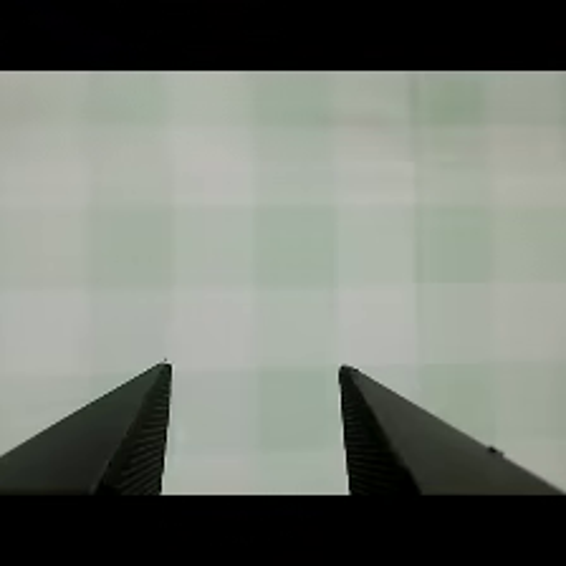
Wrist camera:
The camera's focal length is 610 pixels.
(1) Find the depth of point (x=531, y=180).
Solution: 30.6 centimeters
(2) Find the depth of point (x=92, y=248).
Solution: 28.6 centimeters
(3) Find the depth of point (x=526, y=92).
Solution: 30.8 centimeters
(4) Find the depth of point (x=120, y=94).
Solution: 29.1 centimeters
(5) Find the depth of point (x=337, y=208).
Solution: 29.7 centimeters
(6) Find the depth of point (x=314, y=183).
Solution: 29.7 centimeters
